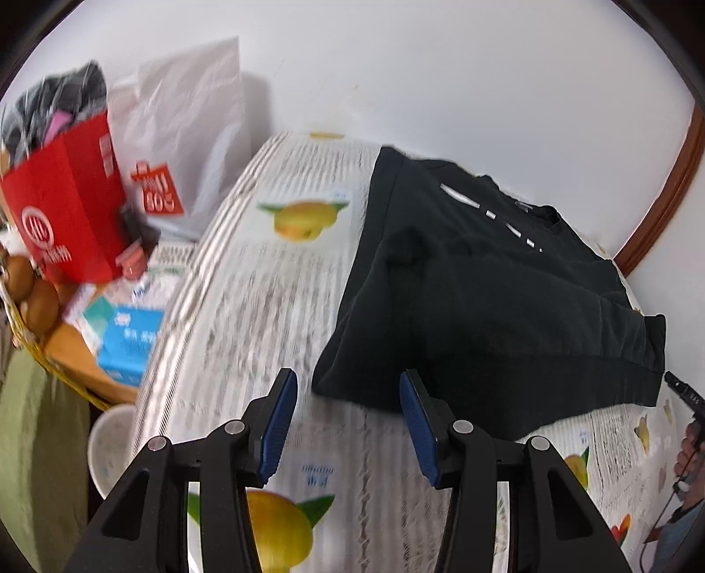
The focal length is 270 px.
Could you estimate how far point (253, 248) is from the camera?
20.4cm

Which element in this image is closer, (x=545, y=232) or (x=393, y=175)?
(x=393, y=175)

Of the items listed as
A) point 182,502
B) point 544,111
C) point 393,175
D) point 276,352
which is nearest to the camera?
point 182,502

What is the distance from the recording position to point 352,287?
7.76 inches

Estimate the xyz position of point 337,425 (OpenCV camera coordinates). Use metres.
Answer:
(-0.007, 0.068, 0.145)

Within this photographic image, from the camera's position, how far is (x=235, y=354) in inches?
6.10

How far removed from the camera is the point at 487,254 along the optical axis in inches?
8.88

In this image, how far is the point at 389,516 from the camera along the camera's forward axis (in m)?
0.117

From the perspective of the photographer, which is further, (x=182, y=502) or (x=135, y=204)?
(x=135, y=204)

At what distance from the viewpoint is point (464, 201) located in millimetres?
295

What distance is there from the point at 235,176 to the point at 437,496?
1.469 feet

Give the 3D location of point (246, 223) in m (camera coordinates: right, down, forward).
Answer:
(-0.091, -0.072, 0.220)

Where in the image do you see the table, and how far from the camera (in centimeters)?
(247,309), 17.4 centimeters

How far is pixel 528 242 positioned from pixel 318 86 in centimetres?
37.9

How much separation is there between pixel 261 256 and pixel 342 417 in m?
0.132

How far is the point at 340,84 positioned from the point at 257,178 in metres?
0.223

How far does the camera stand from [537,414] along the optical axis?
154 millimetres

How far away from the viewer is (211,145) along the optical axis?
0.301m
